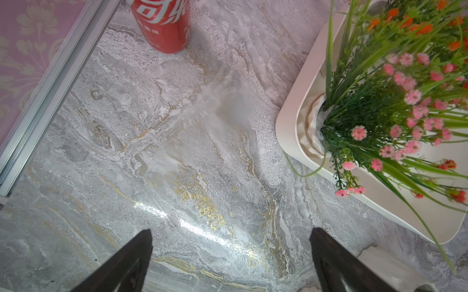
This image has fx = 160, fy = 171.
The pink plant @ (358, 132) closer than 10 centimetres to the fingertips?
No.

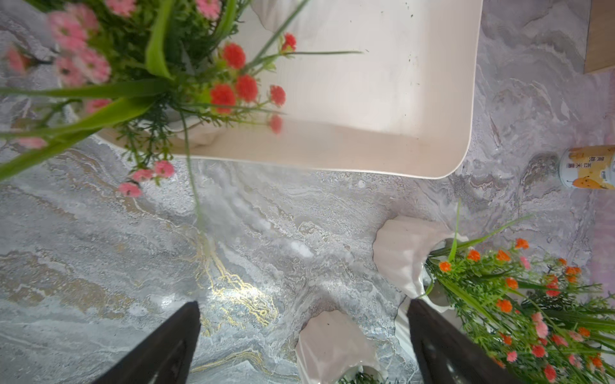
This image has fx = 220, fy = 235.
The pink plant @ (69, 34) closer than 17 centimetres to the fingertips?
Yes.

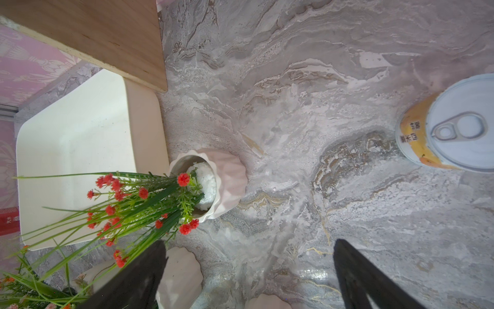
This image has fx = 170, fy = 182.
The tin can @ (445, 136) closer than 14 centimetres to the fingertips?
No.

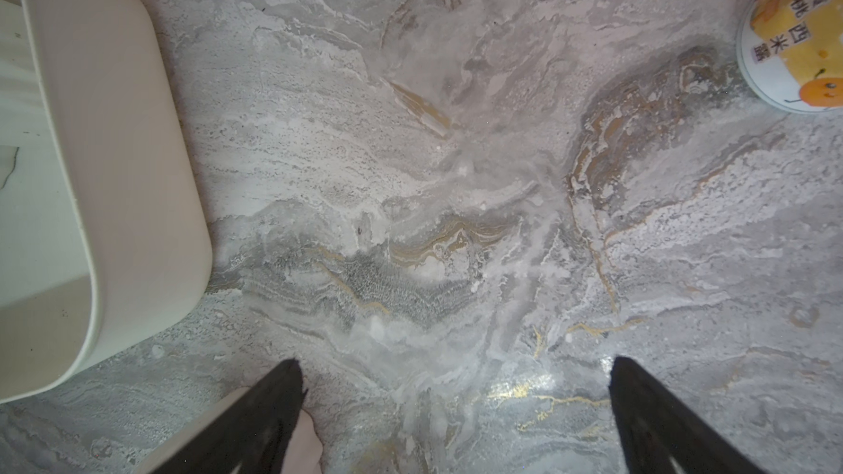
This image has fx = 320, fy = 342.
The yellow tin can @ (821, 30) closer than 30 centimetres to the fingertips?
Yes.

